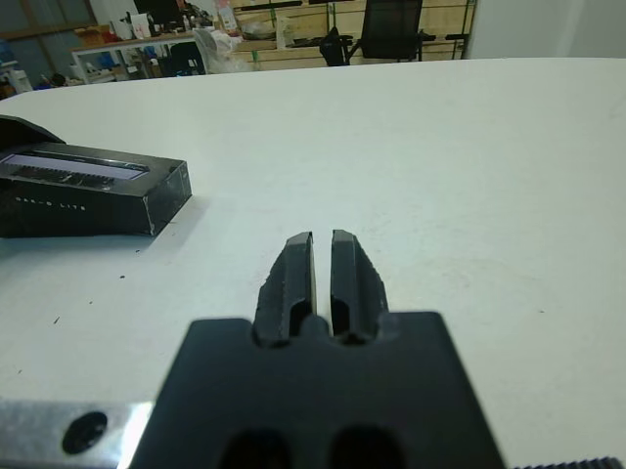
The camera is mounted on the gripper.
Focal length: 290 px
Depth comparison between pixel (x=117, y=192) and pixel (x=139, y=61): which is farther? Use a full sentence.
Between pixel (x=117, y=192) and pixel (x=139, y=61), the object deeper in the scene is pixel (x=139, y=61).
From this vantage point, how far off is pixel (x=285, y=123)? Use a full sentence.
The estimated depth of pixel (x=285, y=123) from the camera is 32.8 centimetres.
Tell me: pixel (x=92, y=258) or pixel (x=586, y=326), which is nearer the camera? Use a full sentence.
Checking pixel (x=92, y=258) against pixel (x=586, y=326), the one with less depth is pixel (x=586, y=326).
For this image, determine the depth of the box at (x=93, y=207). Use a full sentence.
From the lens, the box at (x=93, y=207) is about 16.0 centimetres away.
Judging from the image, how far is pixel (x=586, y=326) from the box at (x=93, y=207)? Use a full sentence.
Going straight from pixel (x=586, y=326) to the box at (x=93, y=207) covers 23.8 centimetres.
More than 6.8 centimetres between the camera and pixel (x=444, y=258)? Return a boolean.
True
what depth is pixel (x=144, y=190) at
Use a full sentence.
The camera is separated from pixel (x=144, y=190) by 16.0 centimetres.
